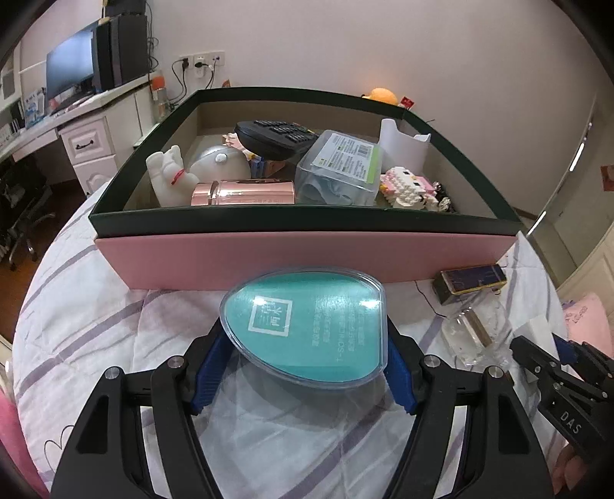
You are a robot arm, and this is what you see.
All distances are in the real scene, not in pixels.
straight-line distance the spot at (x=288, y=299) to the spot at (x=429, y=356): 0.06 m
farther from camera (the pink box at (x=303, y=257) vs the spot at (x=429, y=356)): The pink box at (x=303, y=257)
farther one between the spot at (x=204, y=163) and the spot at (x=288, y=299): The spot at (x=204, y=163)
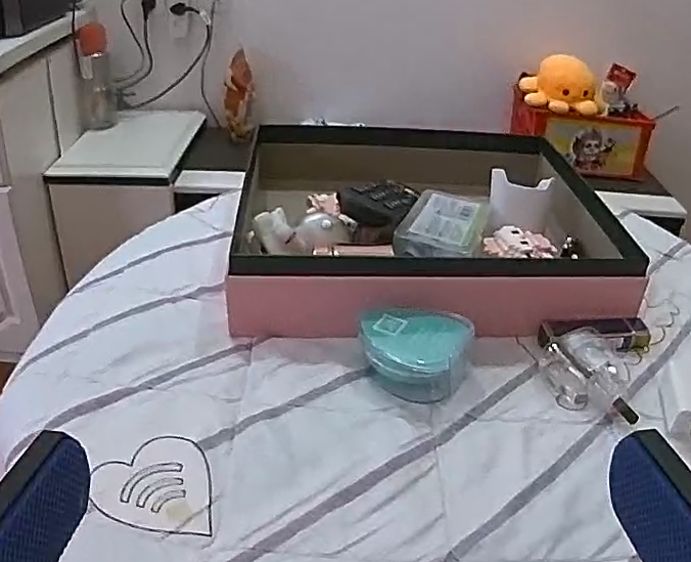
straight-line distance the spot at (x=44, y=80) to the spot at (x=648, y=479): 1.43 m
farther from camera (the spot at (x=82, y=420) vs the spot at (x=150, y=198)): The spot at (x=150, y=198)
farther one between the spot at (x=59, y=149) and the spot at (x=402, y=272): The spot at (x=59, y=149)
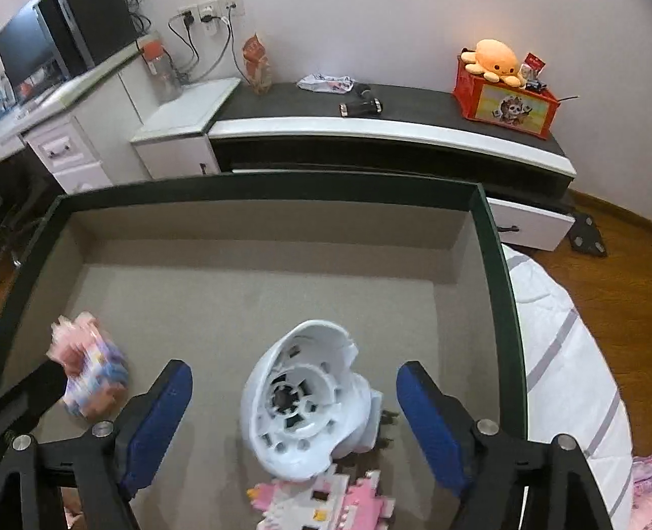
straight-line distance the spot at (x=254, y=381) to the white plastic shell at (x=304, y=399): 0.02 m
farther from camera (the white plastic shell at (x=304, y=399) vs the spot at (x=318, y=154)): The spot at (x=318, y=154)
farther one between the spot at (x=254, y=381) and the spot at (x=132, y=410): The spot at (x=254, y=381)
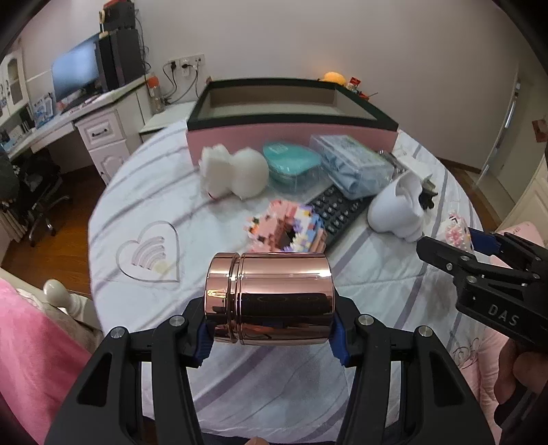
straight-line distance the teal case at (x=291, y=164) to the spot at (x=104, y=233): 0.21 m
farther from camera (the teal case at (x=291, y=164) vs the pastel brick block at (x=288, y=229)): The teal case
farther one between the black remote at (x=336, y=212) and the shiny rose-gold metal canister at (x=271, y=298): The black remote
